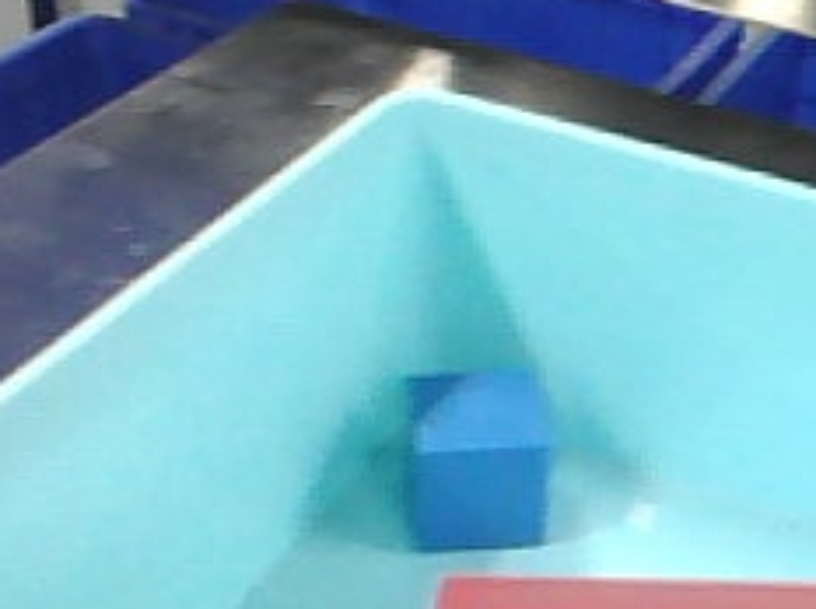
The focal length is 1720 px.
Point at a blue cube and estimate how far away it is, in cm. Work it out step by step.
Pixel: (478, 477)
Opposite edges: (481, 372), (481, 547)
Size in the image = 547 - 372 = 175 px
Physical size ≈ 4.6 cm
Depth = focal length * physical size / size in the image = 1720 * 4.6 / 175 = 45.2 cm
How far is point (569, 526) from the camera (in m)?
0.47
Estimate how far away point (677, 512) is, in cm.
48.0
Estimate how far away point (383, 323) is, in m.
0.46
